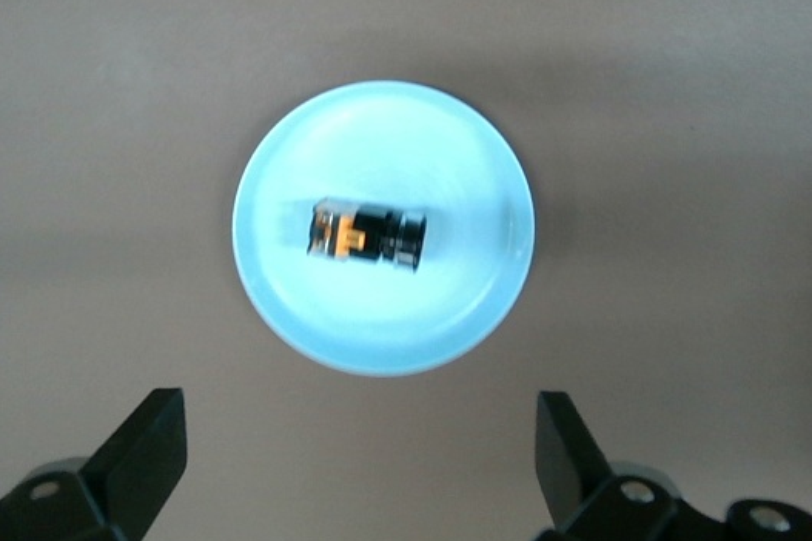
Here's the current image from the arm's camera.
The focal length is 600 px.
Is the pointing axis of your fingers within 4 cm of the light blue plate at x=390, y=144? Answer yes or no.
no
Distance from the jaw tips to the light blue plate along the approach axis, in cm?
21.4 cm
